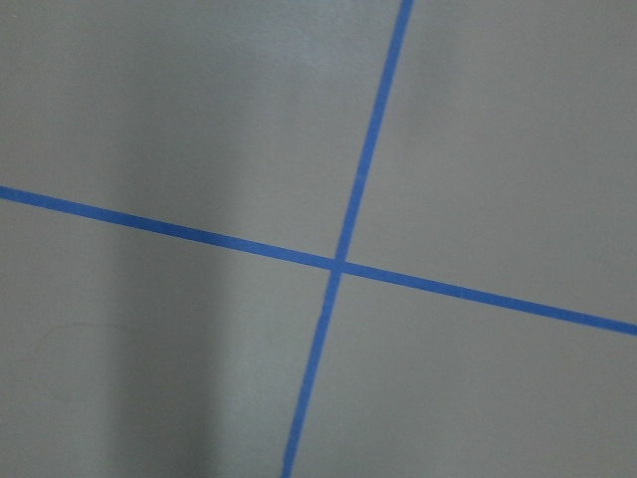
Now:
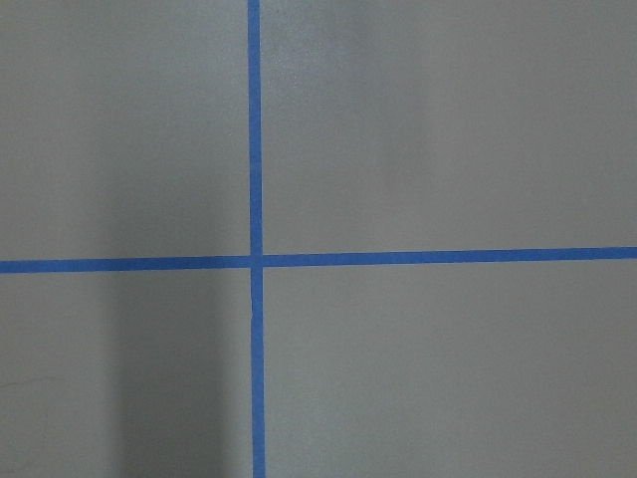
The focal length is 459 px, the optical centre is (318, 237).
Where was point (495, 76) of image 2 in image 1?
[553, 85]
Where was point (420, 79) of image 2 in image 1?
[480, 74]
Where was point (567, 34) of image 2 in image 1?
[633, 56]
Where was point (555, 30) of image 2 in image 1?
[623, 50]
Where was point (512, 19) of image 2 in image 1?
[583, 30]
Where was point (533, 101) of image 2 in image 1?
[585, 117]
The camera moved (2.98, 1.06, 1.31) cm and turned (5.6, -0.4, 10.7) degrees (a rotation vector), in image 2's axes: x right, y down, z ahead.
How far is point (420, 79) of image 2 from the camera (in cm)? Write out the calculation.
Same point in image 1: (480, 74)
Lens distortion: small
With the camera's turn undone = (480, 74) rotated by (-5.6, 0.4, -10.7) degrees = (450, 96)
Parallax in x = 450 - 420 = 30 px
Pixels from centre = 450 - 318 = 132 px
Depth = (focal length * move right - pixels from centre * move ahead) / parallax = (459 * 2.98 - 132 * 1.31) / 30 = (1367.82 - 172.92) / 30 = 1194.9 / 30 = 39.8 cm
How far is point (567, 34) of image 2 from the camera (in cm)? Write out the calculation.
Same point in image 1: (633, 56)
Lens distortion: small
With the camera's turn undone = (633, 56) rotated by (-5.6, 0.4, -10.7) degrees = (592, 52)
Parallax in x = 592 - 567 = 25 px
Pixels from centre = 592 - 318 = 274 px
Depth = (focal length * move right - pixels from centre * move ahead) / parallax = (459 * 2.98 - 274 * 1.31) / 25 = (1367.82 - 358.94) / 25 = 1008.88 / 25 = 40.4 cm
